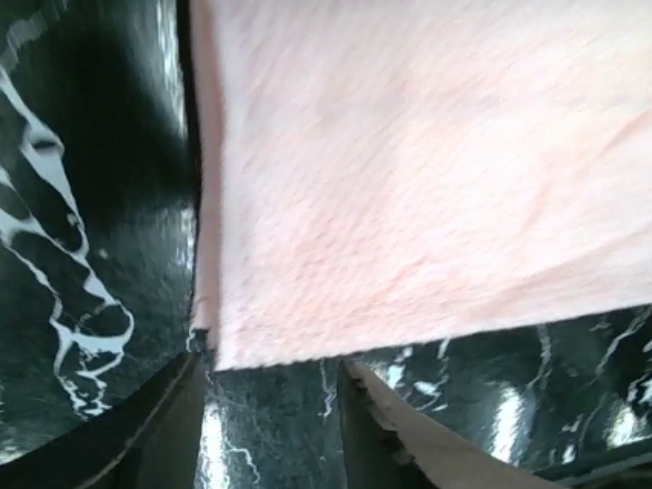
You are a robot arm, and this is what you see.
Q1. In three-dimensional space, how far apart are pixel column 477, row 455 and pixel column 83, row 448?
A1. 0.058 m

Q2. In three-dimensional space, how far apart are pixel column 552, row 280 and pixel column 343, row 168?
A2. 0.113 m

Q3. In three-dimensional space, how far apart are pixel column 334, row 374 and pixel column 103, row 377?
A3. 0.092 m

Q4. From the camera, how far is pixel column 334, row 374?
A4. 0.244 m

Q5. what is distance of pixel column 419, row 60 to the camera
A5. 0.187 m

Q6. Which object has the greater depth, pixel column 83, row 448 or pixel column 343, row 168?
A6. Pixel column 343, row 168

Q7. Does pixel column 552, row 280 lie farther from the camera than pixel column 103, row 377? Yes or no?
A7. Yes

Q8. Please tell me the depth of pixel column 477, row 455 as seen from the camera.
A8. 0.088 m

